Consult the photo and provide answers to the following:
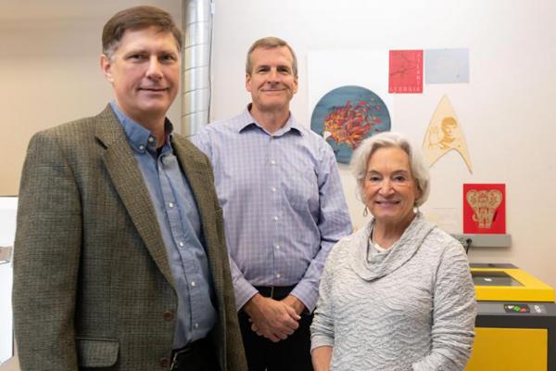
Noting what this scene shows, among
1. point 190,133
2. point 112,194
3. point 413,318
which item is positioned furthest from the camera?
point 190,133

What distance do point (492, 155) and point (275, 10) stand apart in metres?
1.26

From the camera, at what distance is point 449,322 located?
124 centimetres

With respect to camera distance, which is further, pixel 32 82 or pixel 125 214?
pixel 32 82

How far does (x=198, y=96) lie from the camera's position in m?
2.47

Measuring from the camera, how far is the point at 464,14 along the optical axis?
2.53 metres

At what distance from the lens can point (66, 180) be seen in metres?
1.02

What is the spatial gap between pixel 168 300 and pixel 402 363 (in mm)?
589

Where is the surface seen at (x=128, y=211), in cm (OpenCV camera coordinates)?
(-30, 5, 106)

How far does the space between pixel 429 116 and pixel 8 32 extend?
87.4 inches

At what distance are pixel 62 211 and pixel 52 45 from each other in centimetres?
209

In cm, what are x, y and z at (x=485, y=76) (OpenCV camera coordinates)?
(99, -52, 253)

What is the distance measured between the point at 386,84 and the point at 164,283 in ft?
5.88

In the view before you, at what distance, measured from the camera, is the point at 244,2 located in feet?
8.61

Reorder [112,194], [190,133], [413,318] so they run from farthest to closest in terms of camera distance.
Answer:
[190,133] → [413,318] → [112,194]

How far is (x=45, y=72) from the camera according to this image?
9.14 feet

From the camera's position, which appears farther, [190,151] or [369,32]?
[369,32]

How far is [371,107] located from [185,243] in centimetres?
162

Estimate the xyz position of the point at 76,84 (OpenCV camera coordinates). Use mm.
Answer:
(-1055, -526, 2771)

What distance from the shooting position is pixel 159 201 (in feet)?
3.84

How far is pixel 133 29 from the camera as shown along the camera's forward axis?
1.15 metres

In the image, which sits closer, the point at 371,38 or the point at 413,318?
the point at 413,318

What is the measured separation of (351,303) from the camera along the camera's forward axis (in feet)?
4.44
